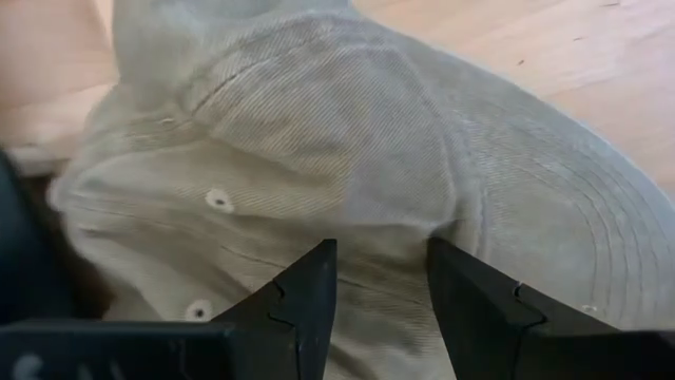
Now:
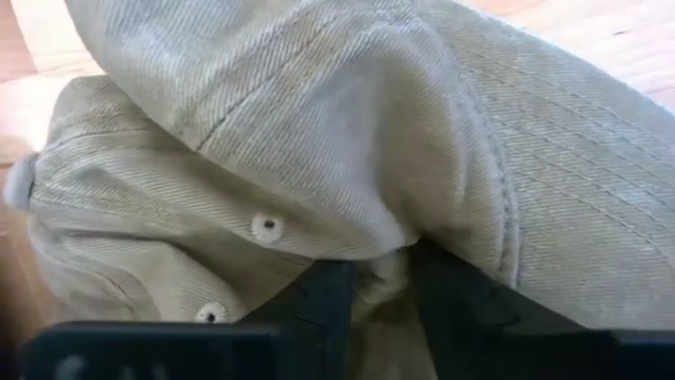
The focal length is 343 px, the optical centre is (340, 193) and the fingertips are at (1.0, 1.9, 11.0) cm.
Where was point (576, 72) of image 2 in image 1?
[501, 86]
